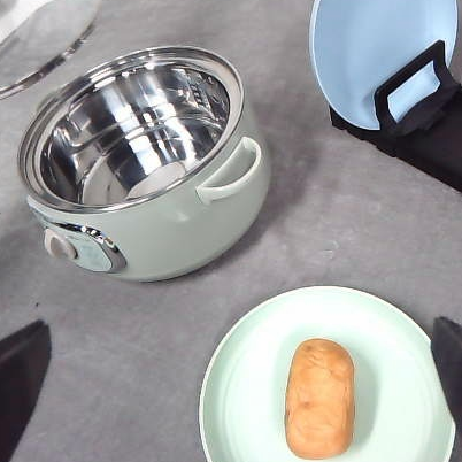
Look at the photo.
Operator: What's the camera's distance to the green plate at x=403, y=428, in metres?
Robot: 0.401
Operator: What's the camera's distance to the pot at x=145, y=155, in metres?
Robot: 0.620
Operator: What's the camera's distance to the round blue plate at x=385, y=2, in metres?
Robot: 0.560
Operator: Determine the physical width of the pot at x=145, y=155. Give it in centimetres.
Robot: 22.6
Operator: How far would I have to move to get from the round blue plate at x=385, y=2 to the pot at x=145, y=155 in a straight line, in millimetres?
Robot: 317
